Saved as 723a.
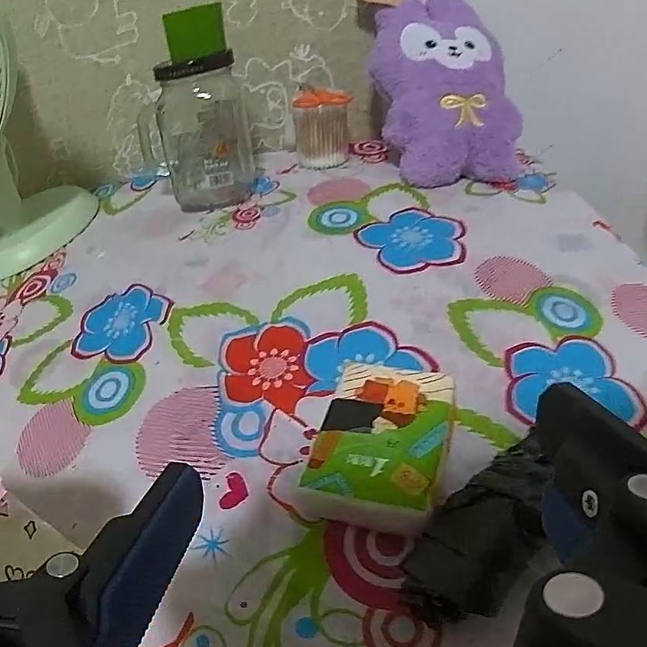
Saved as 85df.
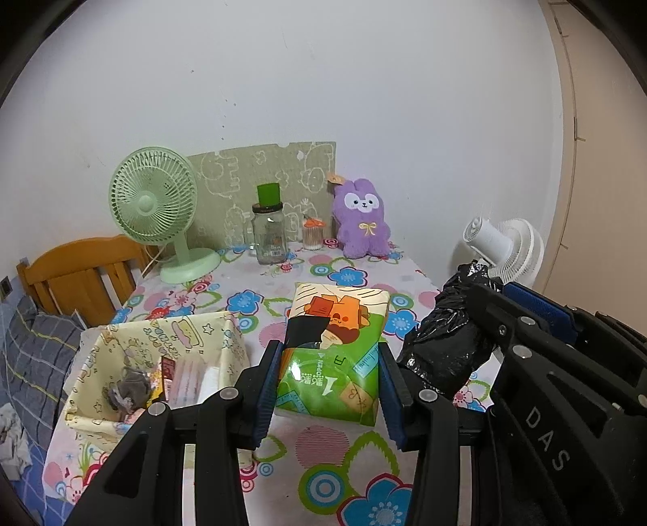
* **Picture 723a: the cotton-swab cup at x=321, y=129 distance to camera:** 42.4 cm
